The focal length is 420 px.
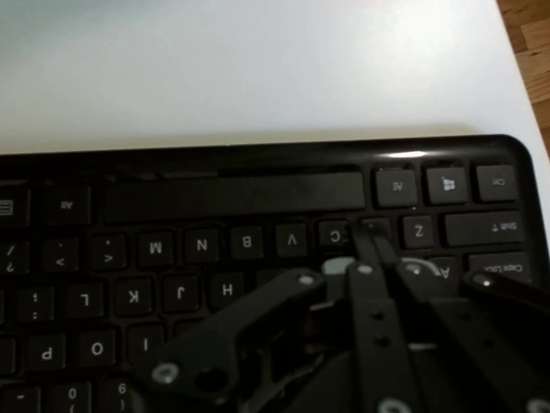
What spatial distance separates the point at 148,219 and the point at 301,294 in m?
0.09

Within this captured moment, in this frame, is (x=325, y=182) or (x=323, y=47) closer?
(x=325, y=182)

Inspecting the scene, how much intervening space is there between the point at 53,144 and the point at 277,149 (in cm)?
10.4

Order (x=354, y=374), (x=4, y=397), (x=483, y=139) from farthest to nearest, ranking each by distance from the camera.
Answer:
1. (x=483, y=139)
2. (x=4, y=397)
3. (x=354, y=374)

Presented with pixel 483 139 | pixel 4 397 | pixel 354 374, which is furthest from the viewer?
pixel 483 139

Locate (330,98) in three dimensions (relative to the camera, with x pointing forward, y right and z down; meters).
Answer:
(0.206, 0.028, -0.053)

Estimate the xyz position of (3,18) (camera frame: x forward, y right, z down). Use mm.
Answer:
(200, -126, -88)

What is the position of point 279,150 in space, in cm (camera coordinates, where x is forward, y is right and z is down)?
(19.0, 0.2, -2.5)

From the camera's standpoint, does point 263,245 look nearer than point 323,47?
Yes

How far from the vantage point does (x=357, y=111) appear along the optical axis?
8.13 inches

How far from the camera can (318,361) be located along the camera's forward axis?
123 millimetres

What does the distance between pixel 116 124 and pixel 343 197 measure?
0.366 feet

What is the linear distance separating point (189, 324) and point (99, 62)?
129 mm

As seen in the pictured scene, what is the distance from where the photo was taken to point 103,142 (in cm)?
20.0

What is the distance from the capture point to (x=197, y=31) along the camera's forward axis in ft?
0.67

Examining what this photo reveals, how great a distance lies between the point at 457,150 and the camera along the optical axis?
194mm

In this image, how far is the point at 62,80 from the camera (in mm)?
200

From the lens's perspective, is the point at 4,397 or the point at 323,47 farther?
the point at 323,47

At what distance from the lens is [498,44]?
0.21 meters

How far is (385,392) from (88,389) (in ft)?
0.47

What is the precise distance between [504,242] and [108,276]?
0.574 feet

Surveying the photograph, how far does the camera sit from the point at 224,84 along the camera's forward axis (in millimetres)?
205

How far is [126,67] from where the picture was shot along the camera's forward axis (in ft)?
0.66
